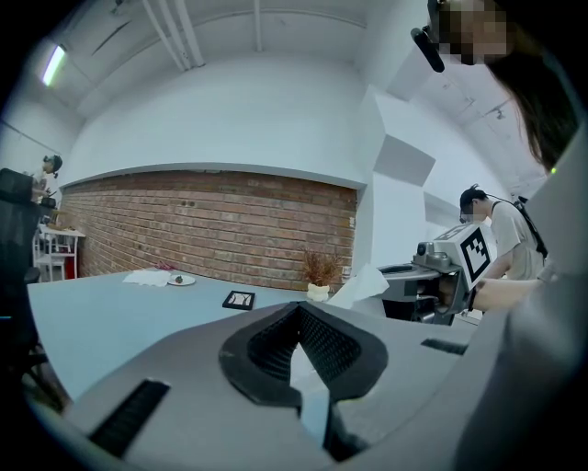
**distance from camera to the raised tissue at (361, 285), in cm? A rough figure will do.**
I'd say 16 cm.

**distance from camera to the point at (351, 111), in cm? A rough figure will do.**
I'd say 78 cm.

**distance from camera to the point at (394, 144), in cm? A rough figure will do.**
I'd say 57 cm.

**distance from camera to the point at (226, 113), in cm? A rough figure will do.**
I'd say 71 cm.

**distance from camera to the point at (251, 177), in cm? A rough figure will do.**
I'd say 83 cm.

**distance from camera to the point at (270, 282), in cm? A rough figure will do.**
I'd say 79 cm.

